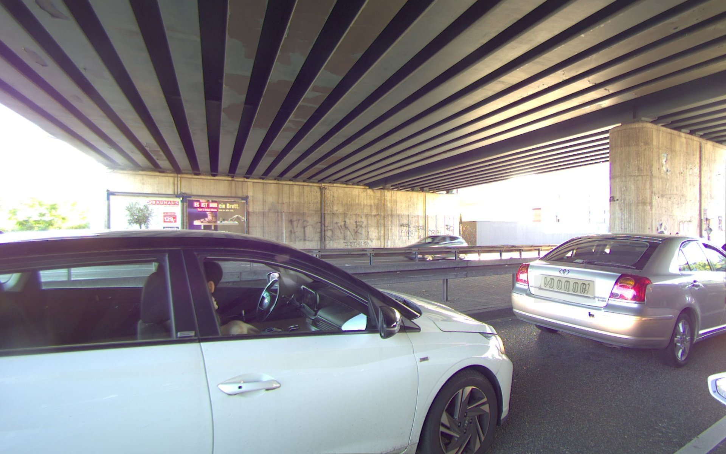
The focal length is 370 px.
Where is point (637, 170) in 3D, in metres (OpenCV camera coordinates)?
(8.85, -1.86, 12.12)

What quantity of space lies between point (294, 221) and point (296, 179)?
116 inches

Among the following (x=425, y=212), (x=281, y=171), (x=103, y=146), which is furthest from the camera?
(x=425, y=212)

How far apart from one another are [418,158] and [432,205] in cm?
1268

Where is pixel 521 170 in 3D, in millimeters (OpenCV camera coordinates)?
(10470, -3808, 25029)

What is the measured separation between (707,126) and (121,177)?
91.2ft

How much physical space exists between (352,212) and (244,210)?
26.9 feet

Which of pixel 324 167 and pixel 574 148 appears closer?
pixel 574 148

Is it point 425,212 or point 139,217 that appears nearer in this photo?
point 139,217

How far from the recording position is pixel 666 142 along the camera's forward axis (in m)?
12.8

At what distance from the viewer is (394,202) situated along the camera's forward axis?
3087cm

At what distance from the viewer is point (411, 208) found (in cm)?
3196

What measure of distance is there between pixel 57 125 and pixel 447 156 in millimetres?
18986

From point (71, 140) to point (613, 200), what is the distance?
70.2 feet

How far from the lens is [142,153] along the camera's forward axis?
2067 cm

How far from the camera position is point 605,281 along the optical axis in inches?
160

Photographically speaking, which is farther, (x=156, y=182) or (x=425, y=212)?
(x=425, y=212)

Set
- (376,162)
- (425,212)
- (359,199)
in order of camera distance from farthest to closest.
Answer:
(425,212) > (359,199) > (376,162)

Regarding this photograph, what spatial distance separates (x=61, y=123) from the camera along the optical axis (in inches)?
585

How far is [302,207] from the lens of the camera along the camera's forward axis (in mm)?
26780

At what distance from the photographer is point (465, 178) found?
29.2 m

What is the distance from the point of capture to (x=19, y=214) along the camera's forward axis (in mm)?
41176

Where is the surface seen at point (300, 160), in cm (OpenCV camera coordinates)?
(-371, -376, 2105)
